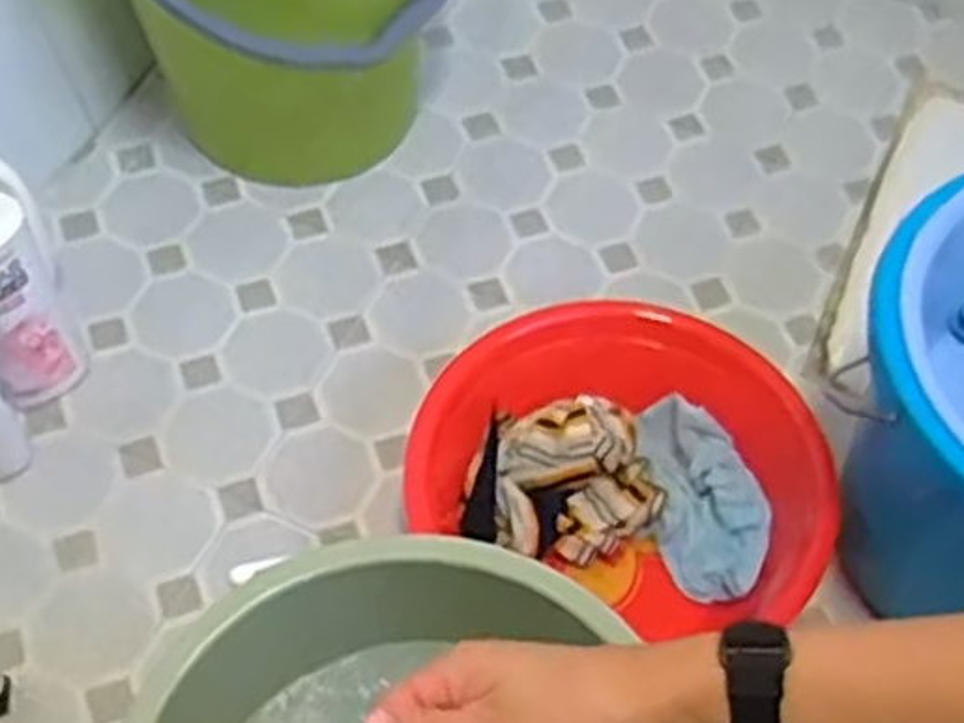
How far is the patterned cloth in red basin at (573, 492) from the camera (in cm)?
99.6
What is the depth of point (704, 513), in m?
1.00
